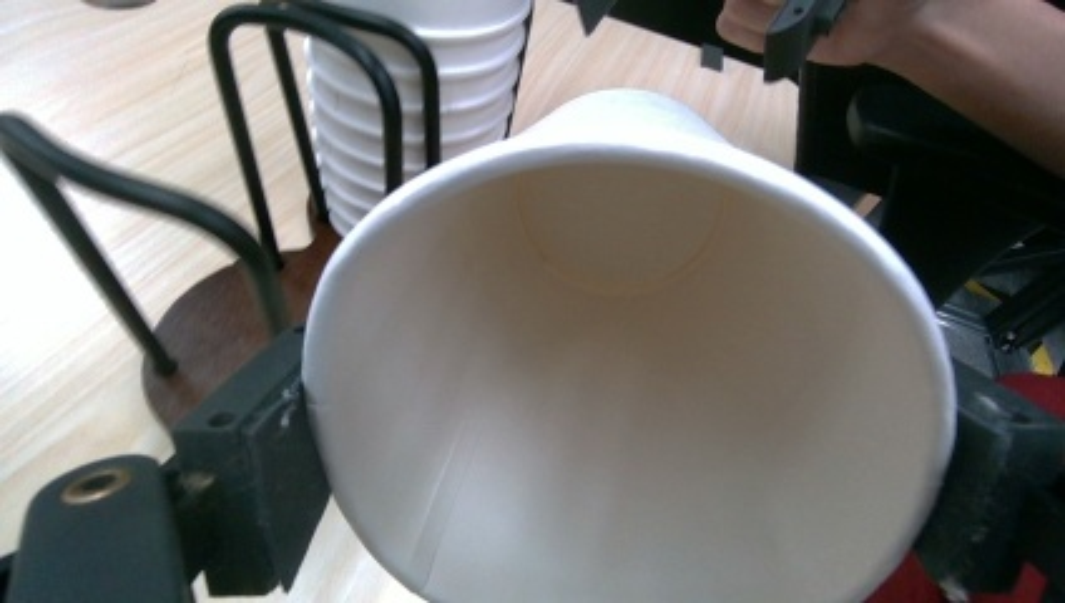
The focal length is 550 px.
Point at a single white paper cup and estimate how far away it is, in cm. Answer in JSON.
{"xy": [629, 378], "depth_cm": 12.5}
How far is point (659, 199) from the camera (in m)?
0.15
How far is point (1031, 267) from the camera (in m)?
1.28
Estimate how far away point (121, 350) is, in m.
0.23
